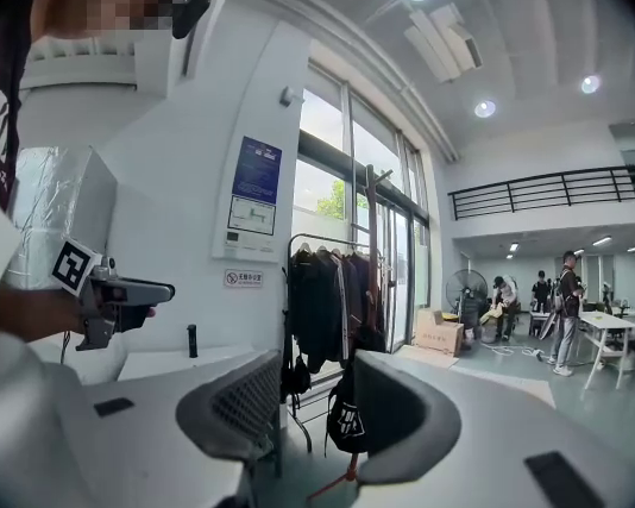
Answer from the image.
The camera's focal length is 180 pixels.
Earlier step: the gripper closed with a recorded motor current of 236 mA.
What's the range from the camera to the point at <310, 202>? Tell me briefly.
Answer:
Its depth is about 6.1 feet.
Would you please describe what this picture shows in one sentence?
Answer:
A wide-angle view between two dark gripper jaws shows a bright, high-ceilinged room with dark clothes on a rack by tall windows, a hand holding a device with a square black-and-white marker on the left, and several people near tables in the background.
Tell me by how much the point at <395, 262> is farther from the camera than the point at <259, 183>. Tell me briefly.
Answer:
By about 5.0 feet.
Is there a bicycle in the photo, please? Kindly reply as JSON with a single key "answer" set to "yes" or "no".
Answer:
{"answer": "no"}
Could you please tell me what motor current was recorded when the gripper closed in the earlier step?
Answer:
236 mA
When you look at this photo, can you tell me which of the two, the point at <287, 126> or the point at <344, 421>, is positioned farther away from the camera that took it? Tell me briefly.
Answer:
That would be the point at <287, 126>.
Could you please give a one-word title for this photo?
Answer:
Workspace
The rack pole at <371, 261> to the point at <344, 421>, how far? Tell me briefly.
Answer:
It comes to 2.0 feet.
